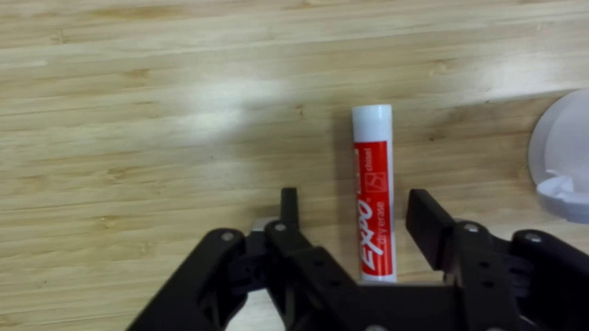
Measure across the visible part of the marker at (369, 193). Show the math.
Physical size ≈ 1.6 cm
Edges: (356, 194), (393, 193)
Size in the image = √((393 - 356)² + (194 - 193)²) = 37 px
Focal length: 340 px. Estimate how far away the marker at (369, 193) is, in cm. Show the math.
Depth = focal length · physical size / size in the image = 340 · 1.6 / 37 = 14.7 cm
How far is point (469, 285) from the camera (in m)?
0.086
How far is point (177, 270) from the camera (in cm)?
9.9
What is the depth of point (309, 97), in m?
0.159
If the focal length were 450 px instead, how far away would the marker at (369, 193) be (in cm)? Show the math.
Depth = focal length · physical size / size in the image = 450 · 1.6 / 37 = 19.5 cm
